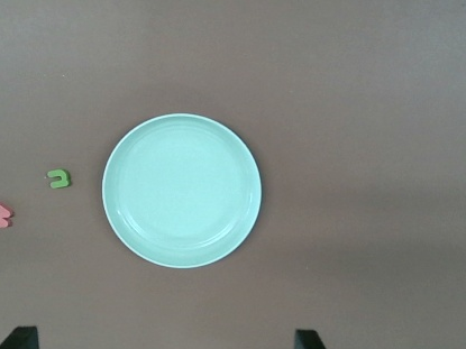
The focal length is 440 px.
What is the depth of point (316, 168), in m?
0.557
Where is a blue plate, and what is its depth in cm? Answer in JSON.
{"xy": [182, 184], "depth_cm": 56.0}
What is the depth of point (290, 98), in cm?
54.0
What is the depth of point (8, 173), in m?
0.568
